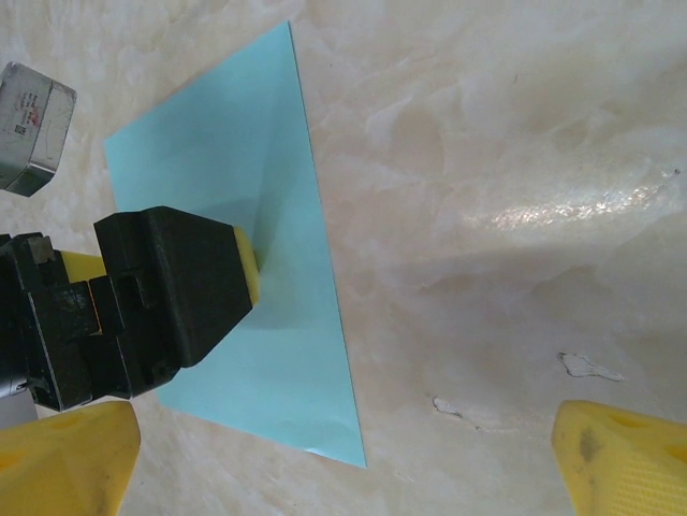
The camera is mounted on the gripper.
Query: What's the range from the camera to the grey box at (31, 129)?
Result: Looks like 16.4 centimeters.
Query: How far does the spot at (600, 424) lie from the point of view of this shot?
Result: Close to 7.8 centimeters.
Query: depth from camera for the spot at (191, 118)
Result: Roughly 22.7 centimeters.
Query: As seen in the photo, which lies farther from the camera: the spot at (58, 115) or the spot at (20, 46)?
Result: the spot at (20, 46)
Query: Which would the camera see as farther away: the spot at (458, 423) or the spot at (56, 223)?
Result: It's the spot at (56, 223).
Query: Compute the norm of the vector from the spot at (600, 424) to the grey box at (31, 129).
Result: ~20.8 centimeters
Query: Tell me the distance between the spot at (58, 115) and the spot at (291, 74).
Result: Best guess: 9.7 centimeters.
